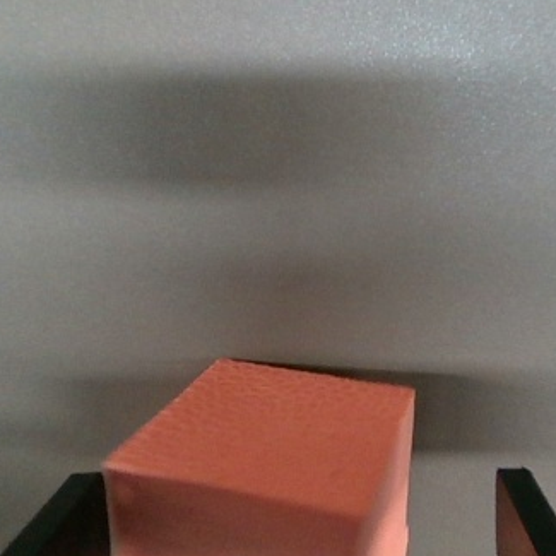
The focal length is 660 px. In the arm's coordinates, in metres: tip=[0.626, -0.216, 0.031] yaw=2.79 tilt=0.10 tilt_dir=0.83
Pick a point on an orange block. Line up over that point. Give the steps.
Orange block: at (259, 498)
Spot straight below the gripper: (304, 489)
Gap right in the image ≈ -0.006 m
Gap up in the image ≈ 0.016 m
Image right, in the arm's axes = (cos(yaw), sin(yaw)) = (cos(2.79), sin(2.79)) = (-0.939, 0.344)
Image up, in the arm's axes = (-sin(yaw), cos(yaw)) = (-0.344, -0.939)
Move = gap right × image right + gap up × image up = -0.006 × (-0.939, 0.344) + 0.016 × (-0.344, -0.939) = (0.000, -0.017) m
New position = tip + move = (0.626, -0.216) + (0.000, -0.017) = (0.626, -0.233) m
Distance to move = √(0.000² + (-0.017)²) = 0.017 m
Lined up to begin with (within 0.02 m)? 0.017 < 0.02, so yes
